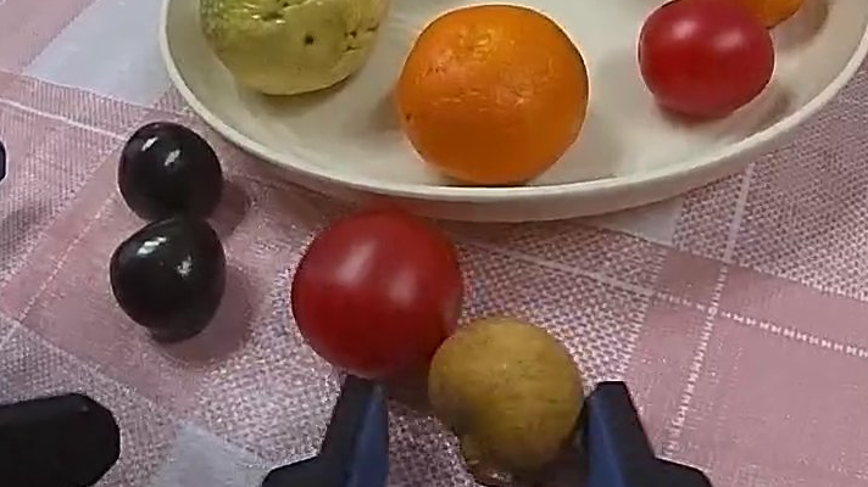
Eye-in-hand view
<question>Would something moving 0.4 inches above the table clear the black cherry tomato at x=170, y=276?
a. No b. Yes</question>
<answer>a.</answer>
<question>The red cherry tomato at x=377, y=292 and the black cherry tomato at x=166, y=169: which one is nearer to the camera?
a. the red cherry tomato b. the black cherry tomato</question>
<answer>a.</answer>
